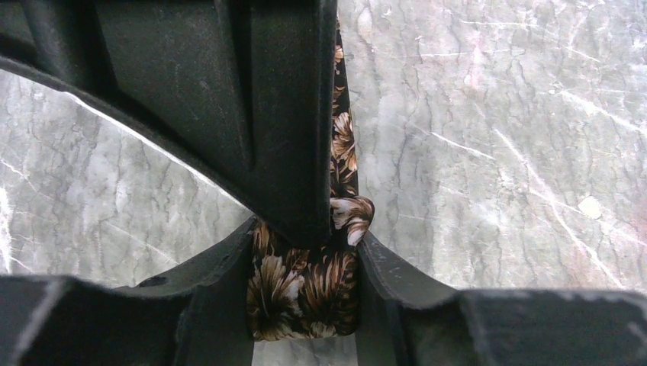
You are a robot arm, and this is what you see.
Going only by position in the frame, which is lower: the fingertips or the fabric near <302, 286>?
the fabric near <302, 286>
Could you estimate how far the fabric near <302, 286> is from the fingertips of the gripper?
4.3 cm
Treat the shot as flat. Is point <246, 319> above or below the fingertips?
below
